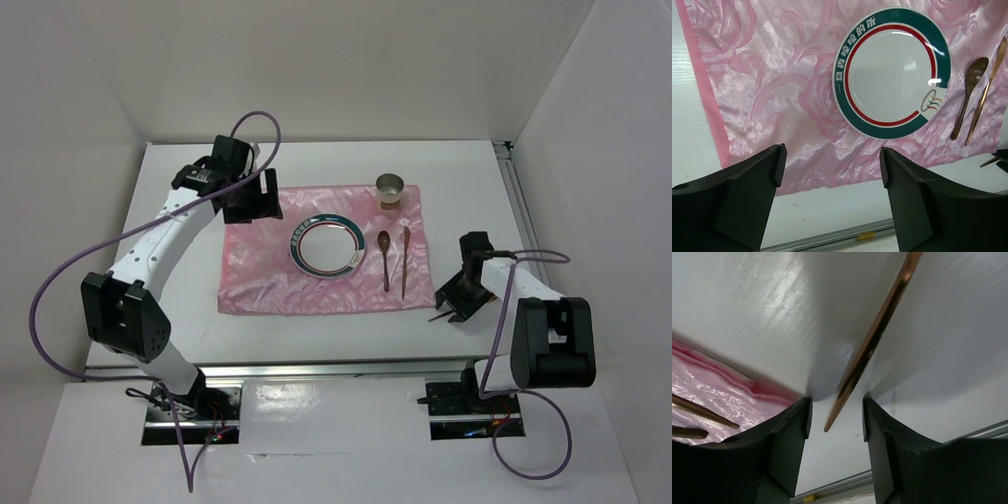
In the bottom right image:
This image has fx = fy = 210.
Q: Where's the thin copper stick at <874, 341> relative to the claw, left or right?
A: Easy: right.
